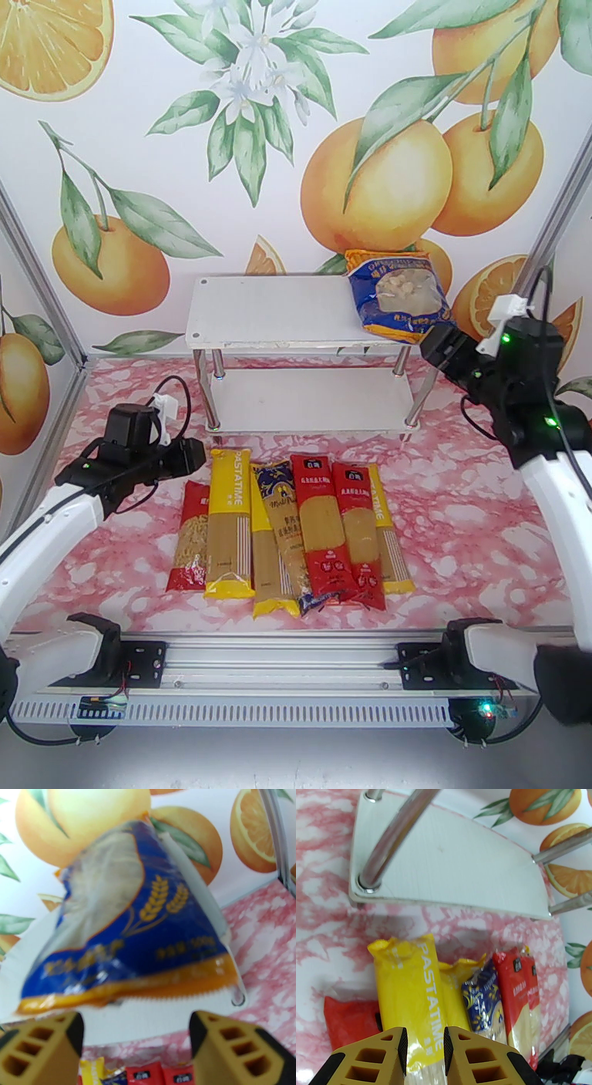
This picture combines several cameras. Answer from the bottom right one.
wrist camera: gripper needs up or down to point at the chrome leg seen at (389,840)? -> Up
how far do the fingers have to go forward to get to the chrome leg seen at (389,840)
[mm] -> About 84 mm
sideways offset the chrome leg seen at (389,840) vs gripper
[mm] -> Left: 16 mm
